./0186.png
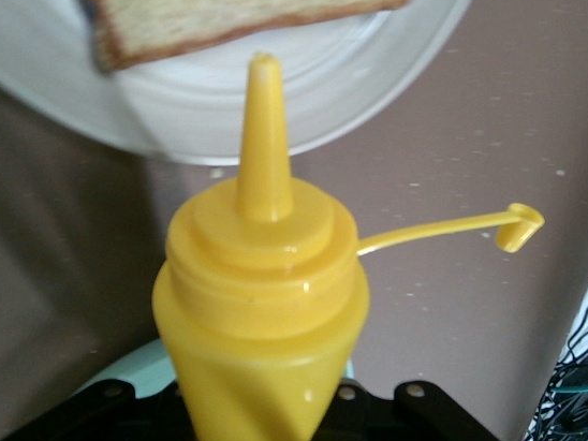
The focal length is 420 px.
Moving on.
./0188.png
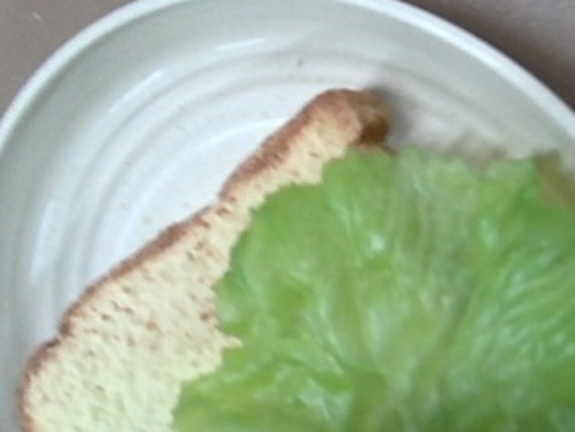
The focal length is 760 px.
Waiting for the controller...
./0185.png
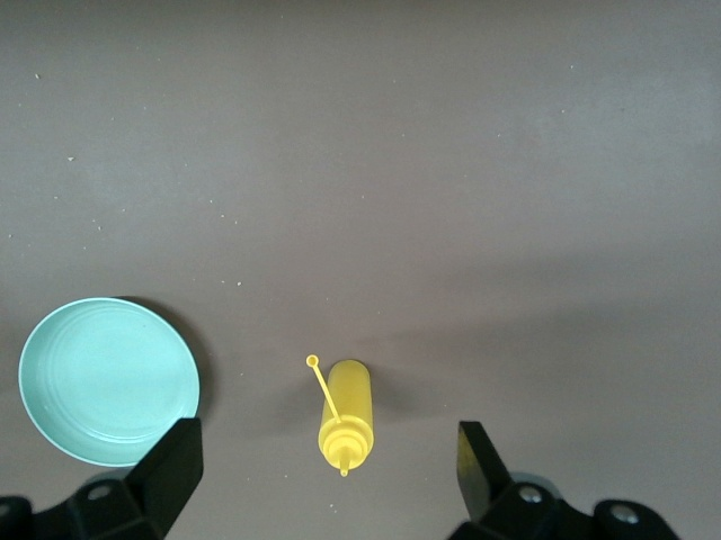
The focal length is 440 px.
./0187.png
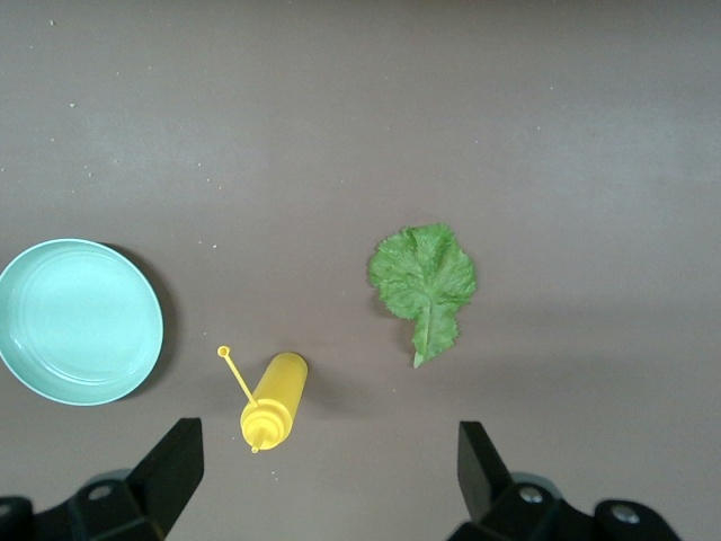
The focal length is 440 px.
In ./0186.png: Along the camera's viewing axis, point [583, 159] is 36.1 cm out.
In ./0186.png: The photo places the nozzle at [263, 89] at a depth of 7.5 cm.
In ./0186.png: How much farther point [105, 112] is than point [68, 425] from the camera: 2.8 cm.
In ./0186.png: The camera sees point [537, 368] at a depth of 61.4 cm.
